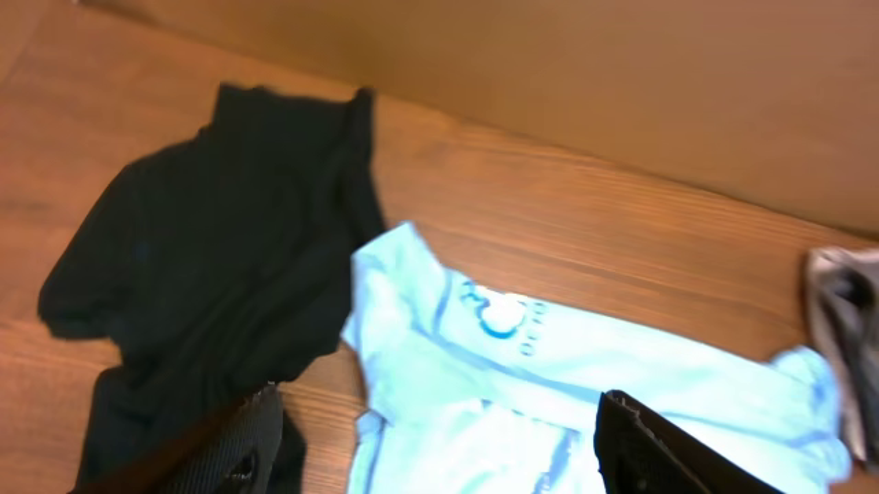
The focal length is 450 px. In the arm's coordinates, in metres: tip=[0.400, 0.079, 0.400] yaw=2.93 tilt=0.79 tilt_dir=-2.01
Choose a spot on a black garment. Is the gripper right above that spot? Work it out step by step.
Black garment: at (199, 275)
Going straight down, the gripper lands at: (356, 394)
Gap right in the picture ≈ -0.169 m
Gap up in the picture ≈ 0.117 m
Picture right, in the arm's axes = (cos(yaw), sin(yaw)) = (cos(2.93), sin(2.93)) = (-0.978, 0.210)
Picture up, in the arm's axes = (-sin(yaw), cos(yaw)) = (-0.210, -0.978)
Move = gap right × picture right + gap up × picture up = -0.169 × (-0.978, 0.210) + 0.117 × (-0.210, -0.978) = (0.141, -0.150) m
Target = tip + move = (0.400, 0.079) + (0.141, -0.150) = (0.541, -0.071) m
Distance to move = √(0.141² + (-0.150)²) = 0.206 m
Lined up (within 0.02 m)? 0.206 ≥ 0.02, so no
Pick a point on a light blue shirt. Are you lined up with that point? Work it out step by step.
Light blue shirt: at (492, 364)
Going straight down, the gripper lands at: (356, 394)
Gap right in the picture ≈ 0.149 m
Gap up in the picture ≈ 0.033 m
Picture right, in the arm's axes = (cos(yaw), sin(yaw)) = (cos(2.93), sin(2.93)) = (-0.978, 0.210)
Picture up, in the arm's axes = (-sin(yaw), cos(yaw)) = (-0.210, -0.978)
Move = gap right × picture right + gap up × picture up = 0.149 × (-0.978, 0.210) + 0.033 × (-0.210, -0.978) = (-0.153, -0.001) m
Target = tip + move = (0.400, 0.079) + (-0.153, -0.001) = (0.247, 0.078) m
Distance to move = √((-0.153)² + (-0.001)²) = 0.153 m
Lined up (within 0.02 m)? 0.153 ≥ 0.02, so no
